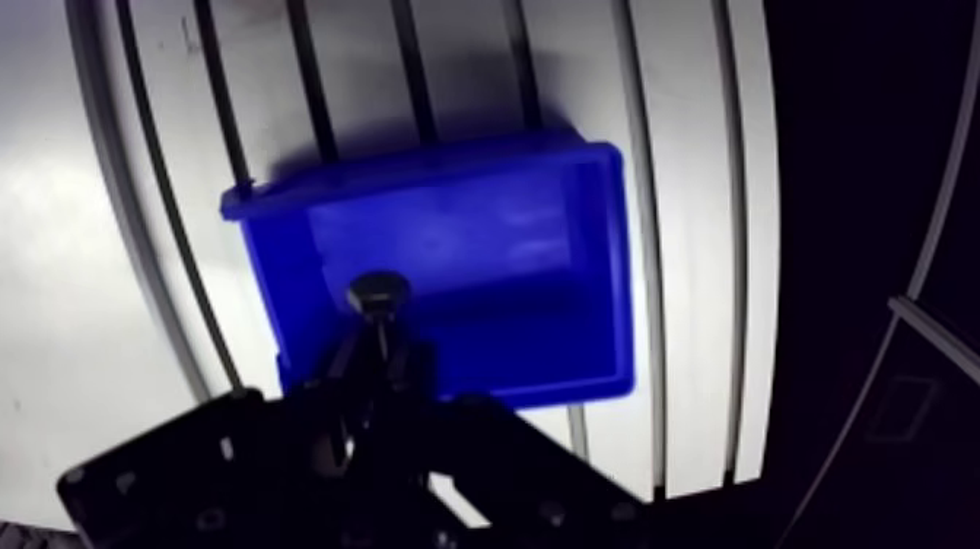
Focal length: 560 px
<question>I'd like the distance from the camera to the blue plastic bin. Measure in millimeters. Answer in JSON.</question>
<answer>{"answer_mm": 280}</answer>
